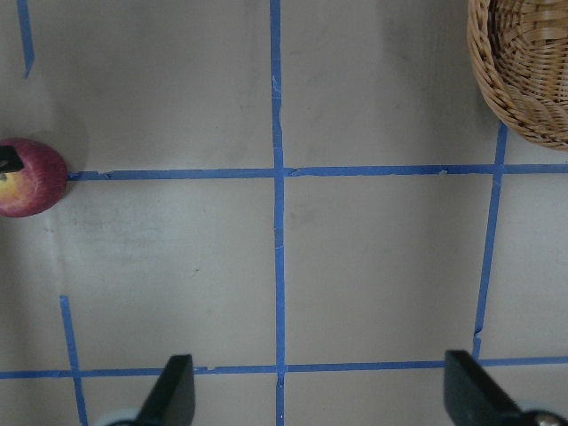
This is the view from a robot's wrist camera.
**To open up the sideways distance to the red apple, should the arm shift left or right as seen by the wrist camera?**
Right

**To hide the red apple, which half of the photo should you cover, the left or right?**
Left

